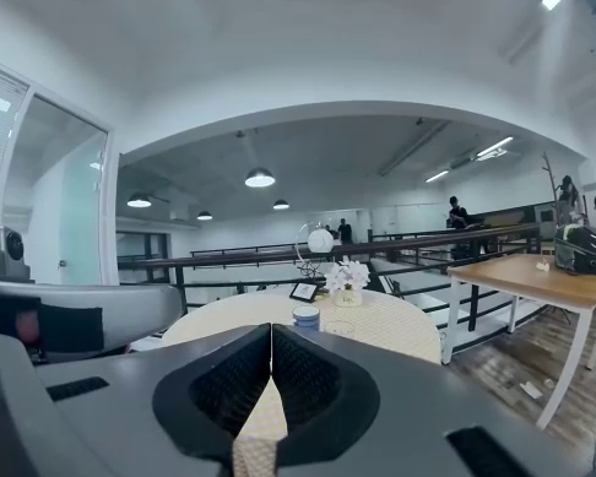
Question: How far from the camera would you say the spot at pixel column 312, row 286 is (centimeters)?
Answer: 92.0 centimeters

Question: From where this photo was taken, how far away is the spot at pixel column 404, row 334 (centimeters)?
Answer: 49.7 centimeters

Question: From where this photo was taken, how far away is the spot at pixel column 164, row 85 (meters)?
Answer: 1.361 meters

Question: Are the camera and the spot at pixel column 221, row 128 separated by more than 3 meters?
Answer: nope

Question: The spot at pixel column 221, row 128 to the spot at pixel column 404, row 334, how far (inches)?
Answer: 73.1 inches

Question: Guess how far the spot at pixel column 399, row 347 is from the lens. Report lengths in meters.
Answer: 0.435 meters

